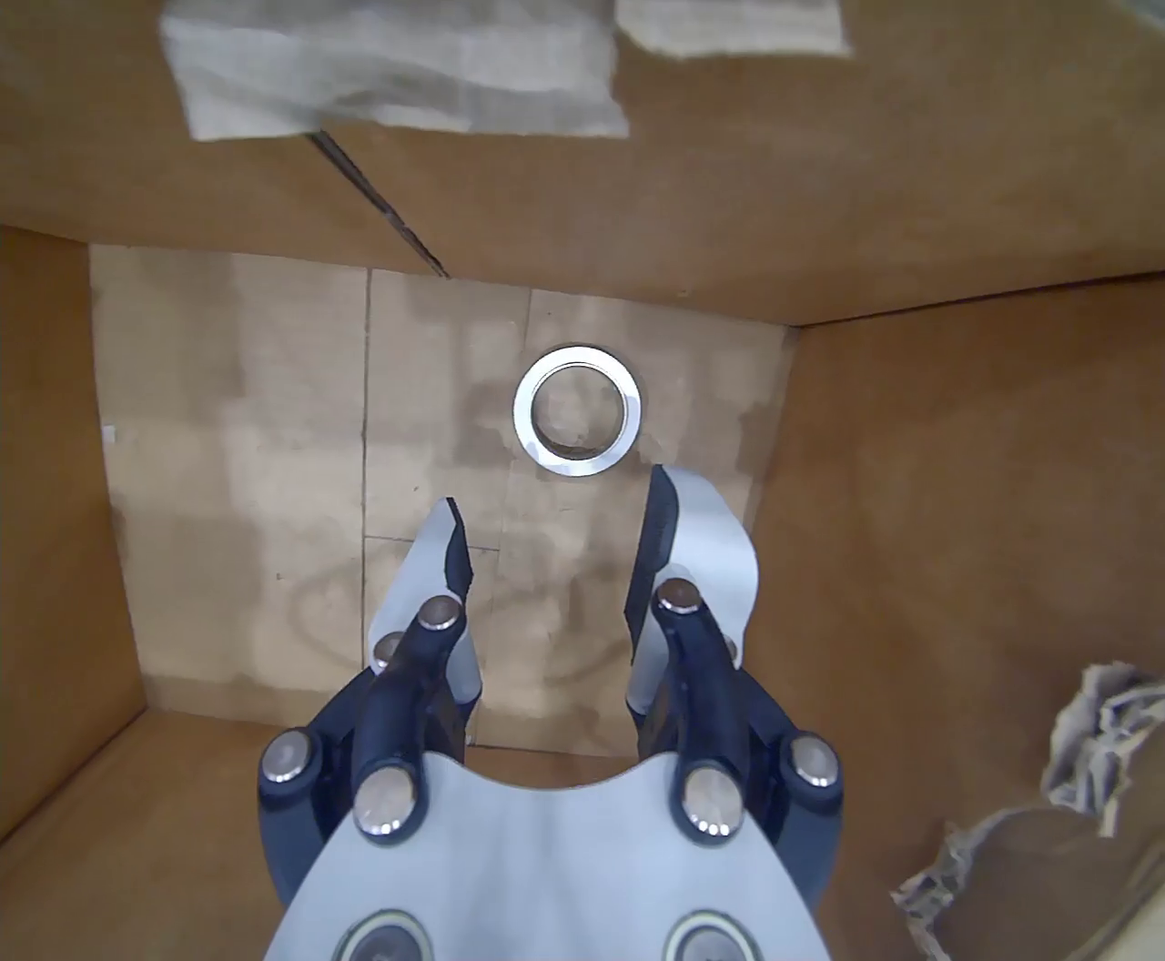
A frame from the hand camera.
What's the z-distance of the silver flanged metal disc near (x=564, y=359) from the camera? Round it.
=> Estimated at 0.18 m.
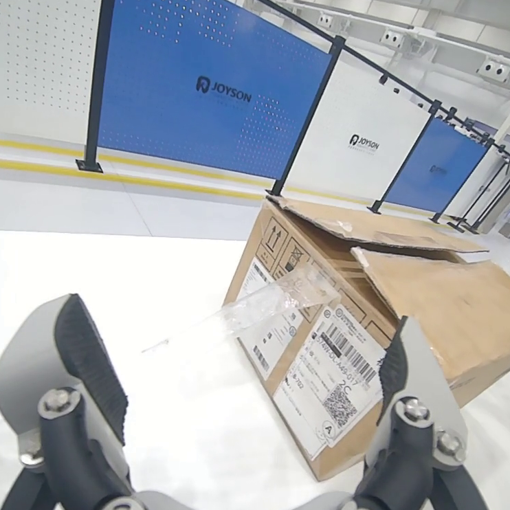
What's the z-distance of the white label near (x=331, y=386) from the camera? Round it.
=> Estimated at 0.28 m.
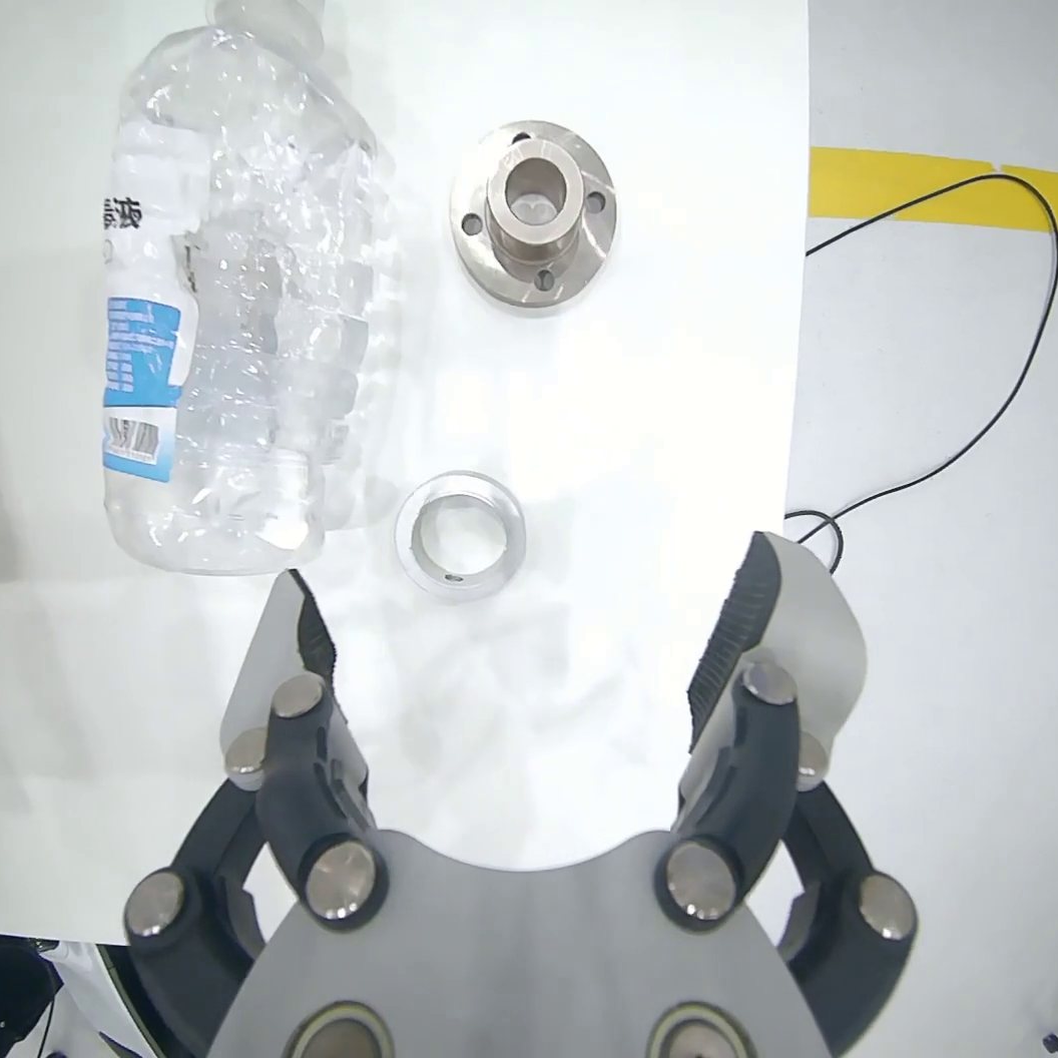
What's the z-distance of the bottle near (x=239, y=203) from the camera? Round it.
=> Estimated at 0.13 m.
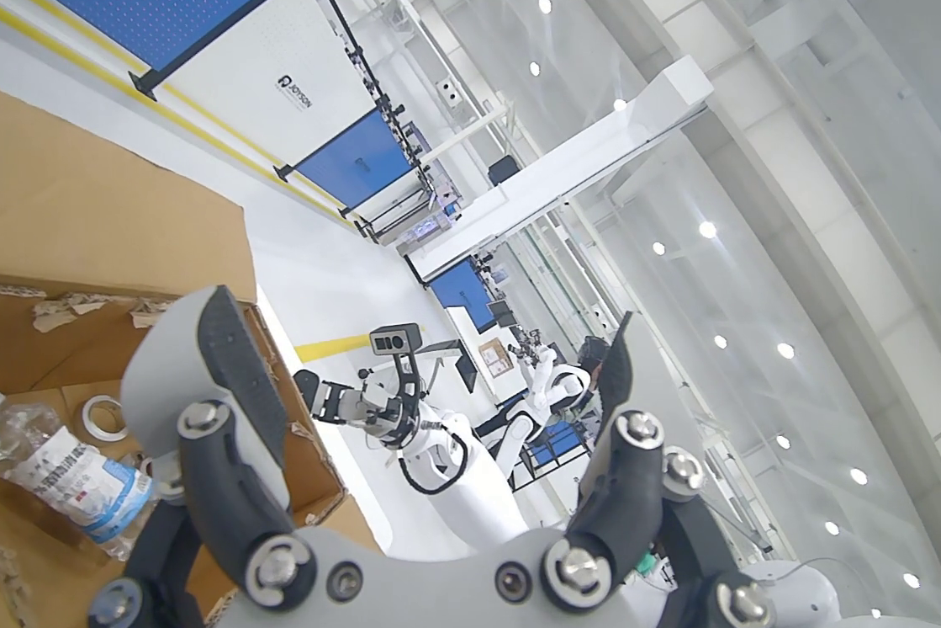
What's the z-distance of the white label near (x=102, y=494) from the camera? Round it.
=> Estimated at 0.30 m.
